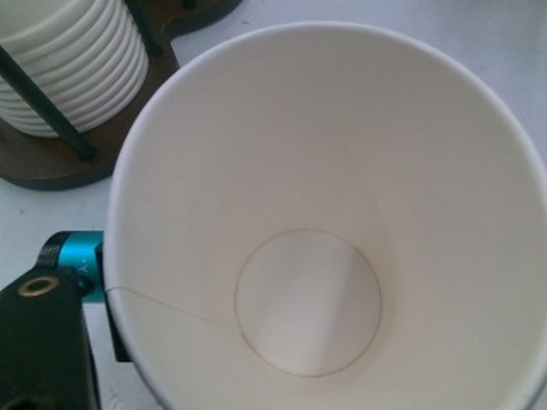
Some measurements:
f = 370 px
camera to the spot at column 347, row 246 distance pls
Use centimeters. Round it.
13 cm
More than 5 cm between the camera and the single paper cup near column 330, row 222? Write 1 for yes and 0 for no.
1
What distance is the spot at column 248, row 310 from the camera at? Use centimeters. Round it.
12 cm
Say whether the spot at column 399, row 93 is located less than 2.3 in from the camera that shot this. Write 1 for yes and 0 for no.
0
